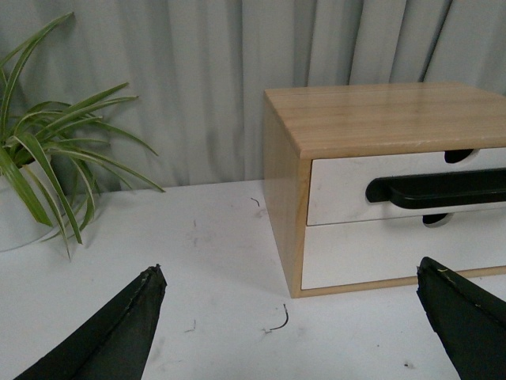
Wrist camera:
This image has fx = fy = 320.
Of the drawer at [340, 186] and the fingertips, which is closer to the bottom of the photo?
The fingertips.
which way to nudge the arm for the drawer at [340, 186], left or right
Right.
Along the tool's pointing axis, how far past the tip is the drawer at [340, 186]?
About 20.6 cm.
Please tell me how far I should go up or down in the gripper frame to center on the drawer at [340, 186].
8.5 cm down.
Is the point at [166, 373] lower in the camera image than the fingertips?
Yes.
